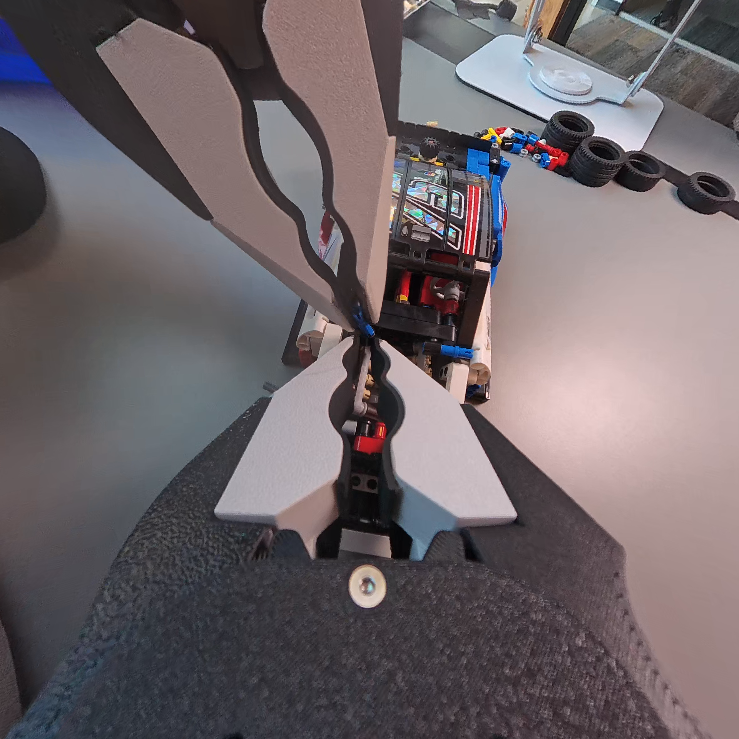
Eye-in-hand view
the depth at pixel (439, 231)?
It's 0.15 meters away.

Work out how far pixel (718, 224) is from the camera's viewpoint.
The depth is 0.29 meters.

Compute the depth of pixel (497, 736) in camera coordinates.
The camera is 0.04 meters from pixel (497, 736).

Which one is more in the foreground, pixel (640, 154) or pixel (116, 377)?
Should be pixel (116, 377).

Need to know how much deeper pixel (95, 440) is than pixel (253, 81).
0.05 meters behind.

Next, the distance between pixel (439, 231) and pixel (718, 224).
Close to 0.33 meters.

